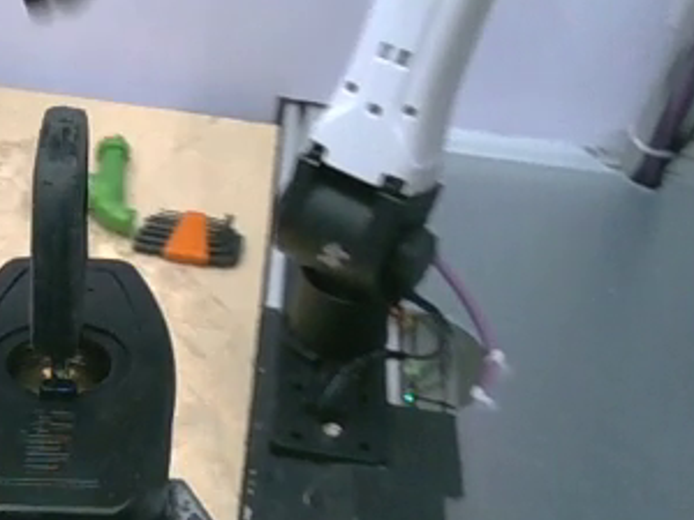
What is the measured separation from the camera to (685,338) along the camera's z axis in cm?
75.2

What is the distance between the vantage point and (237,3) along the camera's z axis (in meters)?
0.834

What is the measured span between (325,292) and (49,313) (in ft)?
1.623

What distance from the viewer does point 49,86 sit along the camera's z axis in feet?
2.861

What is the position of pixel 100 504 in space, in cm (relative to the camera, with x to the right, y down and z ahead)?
(-2.6, 2.6, 10.1)

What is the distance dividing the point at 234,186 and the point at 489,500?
0.329 m

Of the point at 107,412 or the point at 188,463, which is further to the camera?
the point at 188,463

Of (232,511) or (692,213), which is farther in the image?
(692,213)

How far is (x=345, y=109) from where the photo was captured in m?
0.549

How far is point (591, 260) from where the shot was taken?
31.61 inches

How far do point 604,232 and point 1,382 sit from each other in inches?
29.76

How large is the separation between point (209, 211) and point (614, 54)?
352 mm

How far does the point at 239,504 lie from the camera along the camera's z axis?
56.1cm

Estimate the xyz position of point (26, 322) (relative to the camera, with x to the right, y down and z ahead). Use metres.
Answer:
(-0.040, 0.008, 0.121)

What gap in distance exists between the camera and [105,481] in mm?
104

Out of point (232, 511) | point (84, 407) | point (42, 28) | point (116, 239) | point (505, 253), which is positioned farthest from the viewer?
point (42, 28)

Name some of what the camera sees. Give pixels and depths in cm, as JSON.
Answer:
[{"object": "key", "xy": [58, 211], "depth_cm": 10.4}, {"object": "black lock", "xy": [52, 465], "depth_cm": 10.4}]

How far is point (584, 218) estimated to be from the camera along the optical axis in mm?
843
